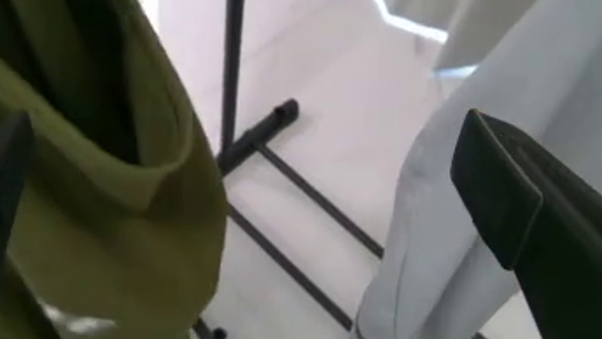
Query: How much is the distance from point (303, 186) to point (300, 259)? Answer in centimetres.
Result: 15.1 centimetres
Query: Find the distance between point (357, 154) and the camera. Answer in centimetres.
Result: 120.5 centimetres
Query: Please tell me the depth of point (391, 74) as seen from the camera. Answer in centimetres.
Result: 133.0 centimetres
Query: Roughly how far is point (296, 67) from point (240, 235) in the actual scene? Answer in centimetres.
Result: 44.2 centimetres
Query: Can you tell how far point (303, 186) is from the camera? Answer in centimetres.
Result: 113.9 centimetres
